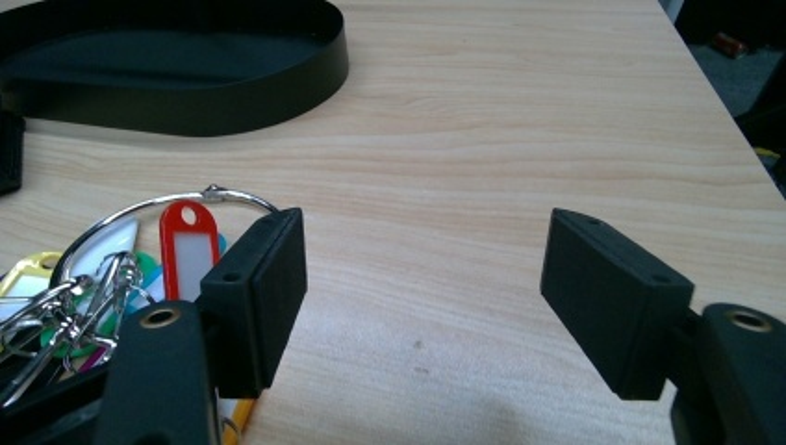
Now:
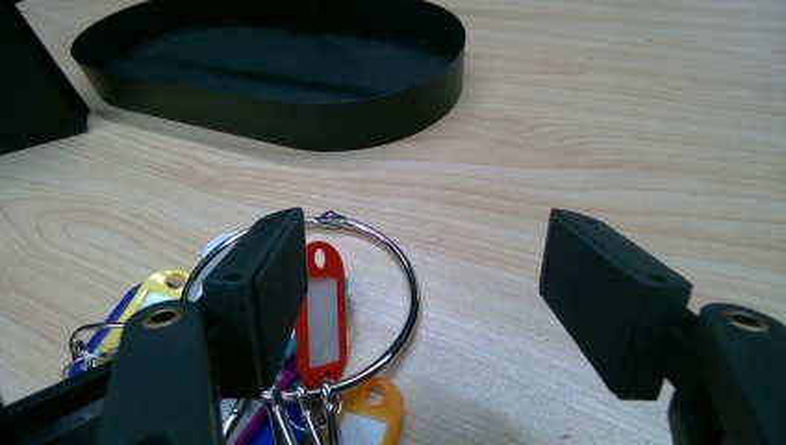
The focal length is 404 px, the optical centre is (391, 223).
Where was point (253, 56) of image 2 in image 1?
[145, 57]
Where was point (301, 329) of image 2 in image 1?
[168, 278]
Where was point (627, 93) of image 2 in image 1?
[494, 67]
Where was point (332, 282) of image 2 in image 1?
[205, 238]
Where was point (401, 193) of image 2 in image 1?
[285, 166]
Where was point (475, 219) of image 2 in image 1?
[352, 180]
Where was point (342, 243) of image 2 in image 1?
[226, 213]
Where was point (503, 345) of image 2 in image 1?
[369, 279]
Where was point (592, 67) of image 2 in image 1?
[466, 48]
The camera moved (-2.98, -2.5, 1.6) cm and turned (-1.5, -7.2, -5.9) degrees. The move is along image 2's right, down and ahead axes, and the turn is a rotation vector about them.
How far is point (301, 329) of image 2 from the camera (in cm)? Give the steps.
Match in image 1: (168, 278)
Lens distortion: small
Corrected for the turn = (168, 278) rotated by (1.5, 7.2, 5.9) degrees = (227, 245)
Shift in y = 245 - 329 = -84 px
Pixels from centre = 245 - 223 = 22 px
Depth = (focal length × move down - pixels from centre × move ahead) / shift = (404 × (-2.5) - 22 × 1.6) / (-84) = (-1010 - 35.2) / (-84) = -1045.2 / (-84) = 12.4 cm
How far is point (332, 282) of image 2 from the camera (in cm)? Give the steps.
Match in image 1: (205, 238)
Lens distortion: small
Corrected for the turn = (205, 238) rotated by (1.5, 7.2, 5.9) degrees = (263, 211)
Shift in y = 211 - 282 = -71 px
Pixels from centre = 211 - 223 = -12 px
Depth = (focal length × move down - pixels from centre × move ahead) / shift = (404 × (-2.5) - (-12) × 1.6) / (-71) = (-1010 - (-19.2)) / (-71) = -990.8 / (-71) = 14.0 cm
